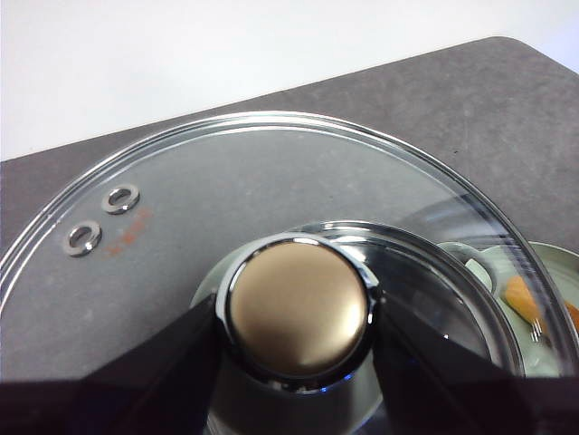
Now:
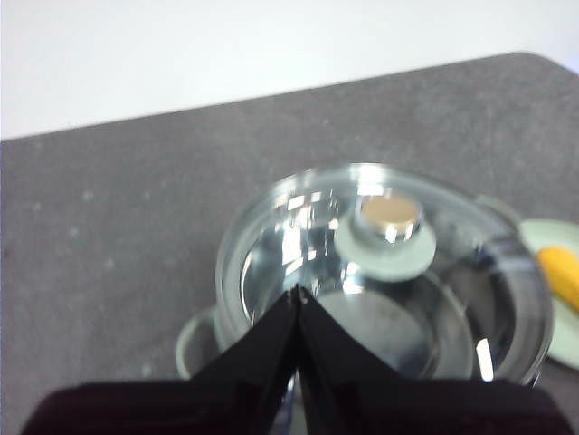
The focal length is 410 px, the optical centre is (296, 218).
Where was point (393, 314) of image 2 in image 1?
hidden
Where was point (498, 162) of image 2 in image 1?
[476, 169]
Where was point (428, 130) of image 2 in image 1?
[405, 135]
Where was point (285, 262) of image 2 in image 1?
hidden
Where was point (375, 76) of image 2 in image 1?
[350, 73]
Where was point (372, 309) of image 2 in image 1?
hidden
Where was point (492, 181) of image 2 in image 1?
hidden
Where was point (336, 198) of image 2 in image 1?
hidden
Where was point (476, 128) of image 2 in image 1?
[453, 130]
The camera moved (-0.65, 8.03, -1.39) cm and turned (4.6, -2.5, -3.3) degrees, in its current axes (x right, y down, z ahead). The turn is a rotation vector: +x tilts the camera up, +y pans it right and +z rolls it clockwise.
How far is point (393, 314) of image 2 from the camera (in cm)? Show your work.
In image 1: hidden, so can't triangulate
Estimated depth ≈ 43.2 cm
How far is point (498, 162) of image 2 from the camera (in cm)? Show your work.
In image 1: (476, 169)
Lens distortion: small
Without the rotation = (476, 169) rotated by (-4.6, 2.5, 3.3) degrees = (498, 213)
Shift in y = 213 - 162 = 51 px
Pixels from centre = 213 - 218 = -5 px
Depth = (focal length * move down - pixels from centre * move ahead) / shift = (410 * 8.03 - (-5) * (-1.39)) / 51 = (3292.3 - 6.95) / 51 = 3285.35 / 51 = 64.4 cm
